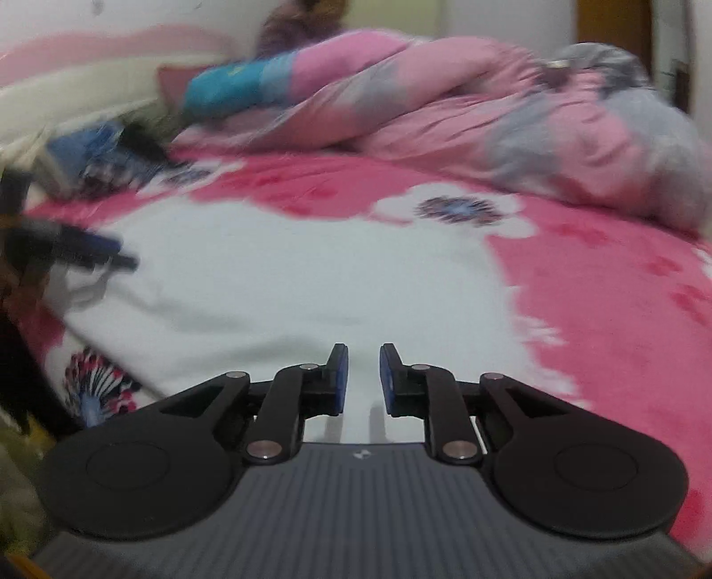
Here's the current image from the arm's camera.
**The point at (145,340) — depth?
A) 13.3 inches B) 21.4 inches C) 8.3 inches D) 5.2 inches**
C

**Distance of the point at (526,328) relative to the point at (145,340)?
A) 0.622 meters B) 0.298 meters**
B

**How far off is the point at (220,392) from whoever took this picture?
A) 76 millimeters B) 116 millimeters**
A

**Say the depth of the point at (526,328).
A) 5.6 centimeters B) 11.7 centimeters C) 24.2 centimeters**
C

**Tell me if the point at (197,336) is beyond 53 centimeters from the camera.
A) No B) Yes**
A

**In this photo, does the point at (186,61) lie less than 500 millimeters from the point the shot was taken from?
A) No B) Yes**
A

